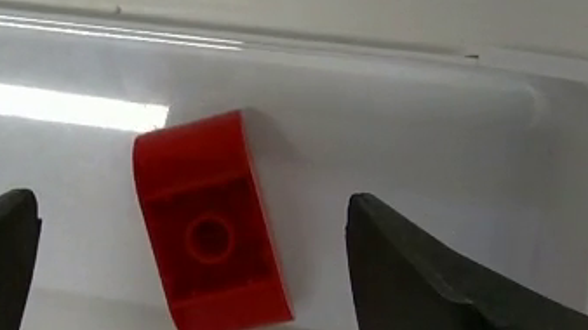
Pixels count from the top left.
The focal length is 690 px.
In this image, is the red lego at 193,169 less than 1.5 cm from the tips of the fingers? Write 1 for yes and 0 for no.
0

